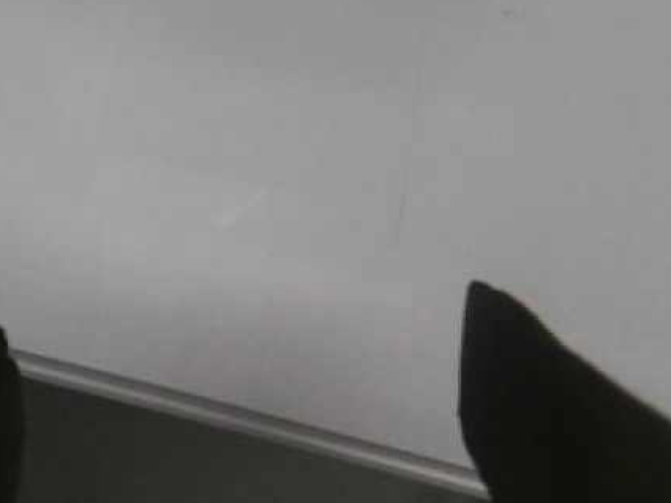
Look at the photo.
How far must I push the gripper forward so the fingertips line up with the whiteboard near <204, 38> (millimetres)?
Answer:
214
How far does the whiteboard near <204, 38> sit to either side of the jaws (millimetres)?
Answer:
left: 12
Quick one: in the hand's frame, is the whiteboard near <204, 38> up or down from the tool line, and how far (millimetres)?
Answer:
up: 9
